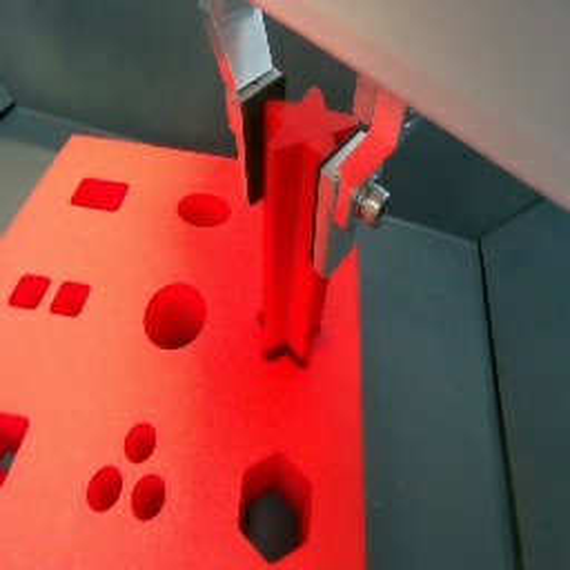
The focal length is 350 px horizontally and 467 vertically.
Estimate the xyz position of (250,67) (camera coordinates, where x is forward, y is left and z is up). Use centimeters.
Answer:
(12.6, 1.0, 5.9)

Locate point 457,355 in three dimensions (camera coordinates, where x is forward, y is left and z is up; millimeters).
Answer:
(263, -136, -40)

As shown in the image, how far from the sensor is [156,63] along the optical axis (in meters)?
0.321

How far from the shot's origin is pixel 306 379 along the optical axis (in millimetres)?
189

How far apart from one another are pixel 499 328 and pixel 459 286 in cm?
4.2

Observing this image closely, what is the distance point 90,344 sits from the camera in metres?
0.189

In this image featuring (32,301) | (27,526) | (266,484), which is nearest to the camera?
(27,526)

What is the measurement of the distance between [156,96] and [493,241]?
32.9cm

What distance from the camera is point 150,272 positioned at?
215 mm

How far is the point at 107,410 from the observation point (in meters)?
0.172

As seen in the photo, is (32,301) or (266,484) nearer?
(266,484)

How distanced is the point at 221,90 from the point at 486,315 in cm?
27.4

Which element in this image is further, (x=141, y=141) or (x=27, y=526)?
(x=141, y=141)

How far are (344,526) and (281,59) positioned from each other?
266 millimetres

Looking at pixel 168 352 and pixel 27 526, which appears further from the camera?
pixel 168 352

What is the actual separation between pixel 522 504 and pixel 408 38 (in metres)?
0.228

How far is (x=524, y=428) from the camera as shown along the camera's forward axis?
0.729 feet

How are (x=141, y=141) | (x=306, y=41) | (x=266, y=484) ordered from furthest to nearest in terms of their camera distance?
1. (x=141, y=141)
2. (x=306, y=41)
3. (x=266, y=484)

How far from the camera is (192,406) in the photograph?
6.95 inches

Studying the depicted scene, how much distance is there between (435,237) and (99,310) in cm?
28.3

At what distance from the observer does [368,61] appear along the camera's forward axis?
72 mm

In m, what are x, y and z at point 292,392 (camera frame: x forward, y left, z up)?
(0.184, -0.007, -0.043)

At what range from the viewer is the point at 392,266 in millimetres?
302
